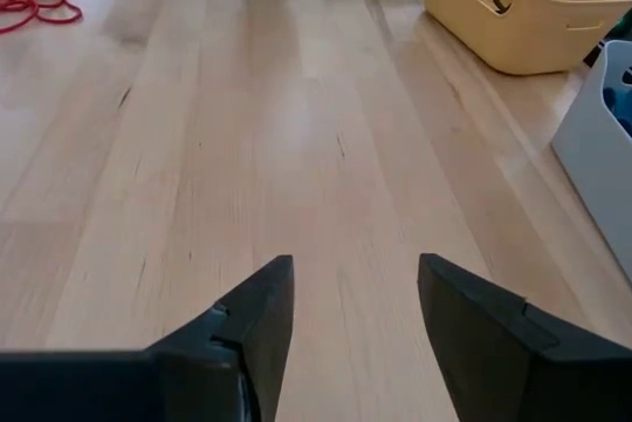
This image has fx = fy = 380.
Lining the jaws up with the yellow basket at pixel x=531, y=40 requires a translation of 19.1 centimetres right and 8.2 centimetres up.
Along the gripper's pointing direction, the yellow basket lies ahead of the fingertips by 29.6 centimetres.
